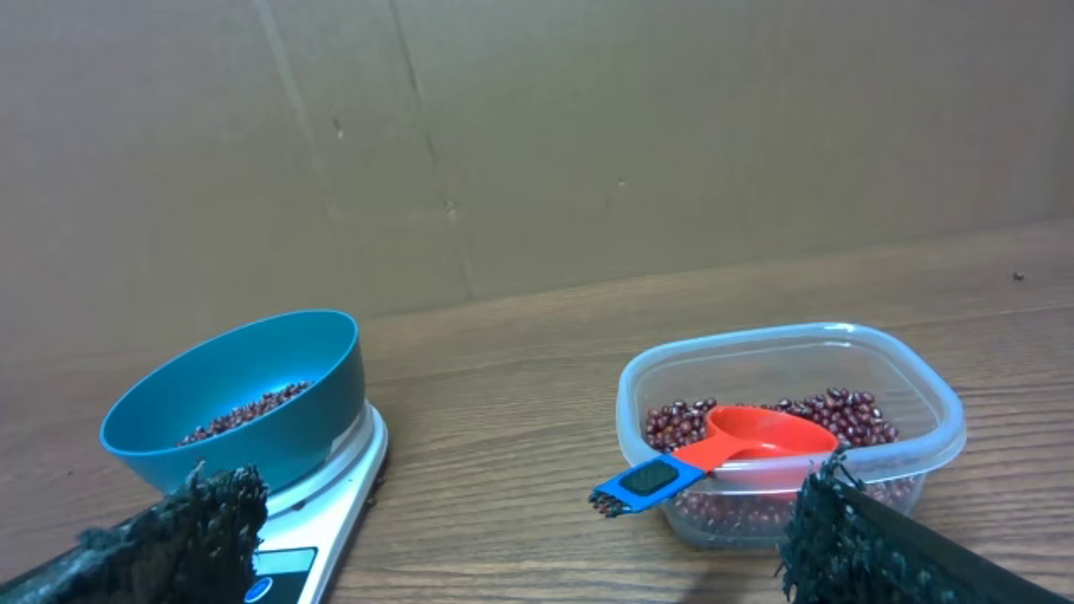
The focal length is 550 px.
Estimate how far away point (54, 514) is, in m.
0.442
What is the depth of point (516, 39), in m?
0.532
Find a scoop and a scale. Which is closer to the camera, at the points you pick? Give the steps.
Scoop: pixel (755, 433), depth ≈ 28.2 cm
Scale: pixel (319, 509), depth ≈ 34.8 cm
Comparison: 28.2 < 34.8
Answer: scoop
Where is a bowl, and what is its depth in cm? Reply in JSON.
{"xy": [296, 346], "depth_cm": 44.5}
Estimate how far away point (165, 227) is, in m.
0.671
